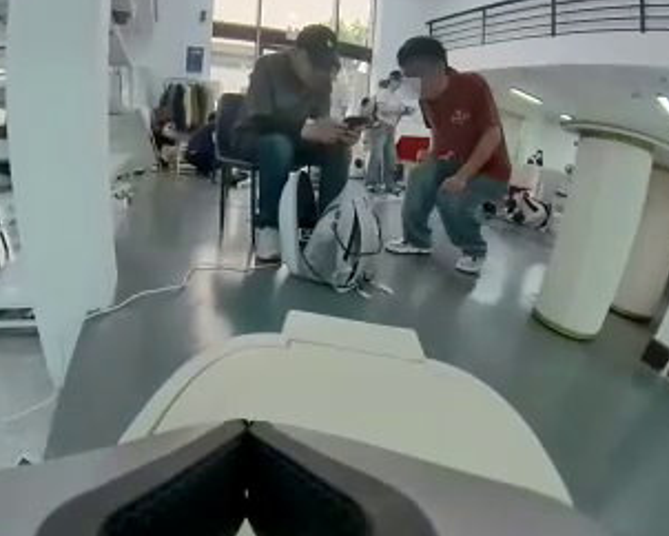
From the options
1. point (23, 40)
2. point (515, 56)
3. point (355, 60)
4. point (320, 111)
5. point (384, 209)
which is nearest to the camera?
point (23, 40)

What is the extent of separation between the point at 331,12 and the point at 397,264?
21.610ft

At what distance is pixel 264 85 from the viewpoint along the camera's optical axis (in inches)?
57.54

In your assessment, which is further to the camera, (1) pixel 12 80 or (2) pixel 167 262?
(2) pixel 167 262

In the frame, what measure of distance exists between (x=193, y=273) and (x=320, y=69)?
109.6cm

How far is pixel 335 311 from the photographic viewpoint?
1181mm

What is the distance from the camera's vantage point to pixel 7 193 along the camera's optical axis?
2.849 feet

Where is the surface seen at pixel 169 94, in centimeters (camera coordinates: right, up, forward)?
(-270.2, 301.7, 482.8)

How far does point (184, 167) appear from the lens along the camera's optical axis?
467.1 cm

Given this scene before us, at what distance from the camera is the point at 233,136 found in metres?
1.66

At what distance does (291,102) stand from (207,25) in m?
5.35

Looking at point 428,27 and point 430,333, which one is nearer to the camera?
point 430,333

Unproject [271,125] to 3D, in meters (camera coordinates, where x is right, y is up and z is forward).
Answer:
(-0.274, 0.665, 1.455)

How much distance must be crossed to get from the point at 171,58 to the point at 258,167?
17.242 ft

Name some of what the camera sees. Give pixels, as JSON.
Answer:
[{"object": "lid", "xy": [326, 379]}, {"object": "white column", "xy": [597, 224]}]

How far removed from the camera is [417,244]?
1986 mm

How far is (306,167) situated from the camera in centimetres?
161.5

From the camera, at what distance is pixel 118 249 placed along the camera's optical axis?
4.603ft
